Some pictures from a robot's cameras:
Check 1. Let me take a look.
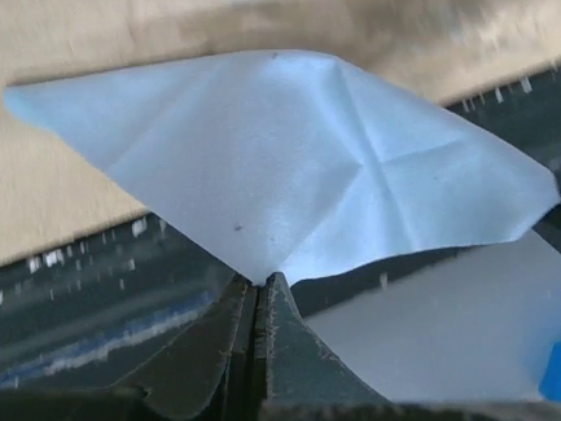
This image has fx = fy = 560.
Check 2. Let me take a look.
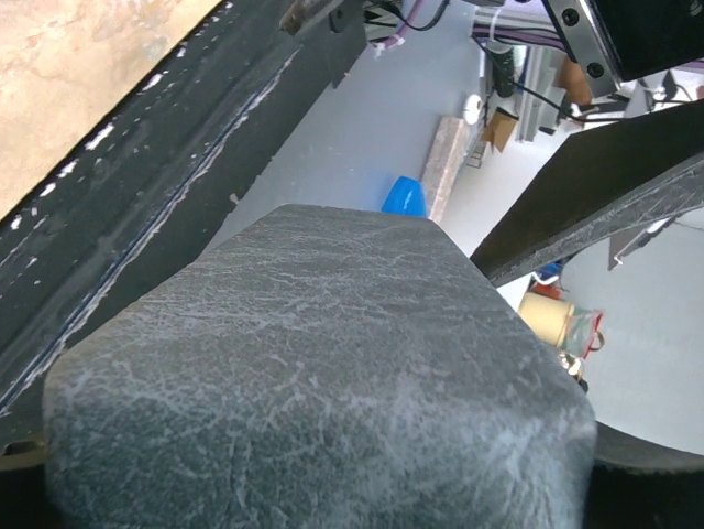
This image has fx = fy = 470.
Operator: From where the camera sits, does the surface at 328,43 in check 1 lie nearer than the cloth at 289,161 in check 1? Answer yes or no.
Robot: No.
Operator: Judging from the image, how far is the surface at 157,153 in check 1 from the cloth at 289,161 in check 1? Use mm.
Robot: Best guess: 40 mm.
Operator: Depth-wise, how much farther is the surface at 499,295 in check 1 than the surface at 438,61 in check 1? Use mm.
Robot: About 168 mm further away.
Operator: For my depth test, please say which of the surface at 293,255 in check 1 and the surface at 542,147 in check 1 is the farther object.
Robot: The surface at 542,147 in check 1 is farther.
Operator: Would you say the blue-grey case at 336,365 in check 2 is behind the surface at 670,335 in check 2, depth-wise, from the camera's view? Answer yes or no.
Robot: No.
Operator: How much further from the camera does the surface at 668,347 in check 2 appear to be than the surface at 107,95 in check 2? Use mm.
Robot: 2155 mm, approximately.
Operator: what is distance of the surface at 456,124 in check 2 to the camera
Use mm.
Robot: Approximately 696 mm.
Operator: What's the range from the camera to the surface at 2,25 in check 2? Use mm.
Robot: The camera is 195 mm from the surface at 2,25 in check 2.
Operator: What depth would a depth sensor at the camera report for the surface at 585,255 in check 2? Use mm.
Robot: Around 2760 mm.
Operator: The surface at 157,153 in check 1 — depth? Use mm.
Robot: 166 mm, roughly.
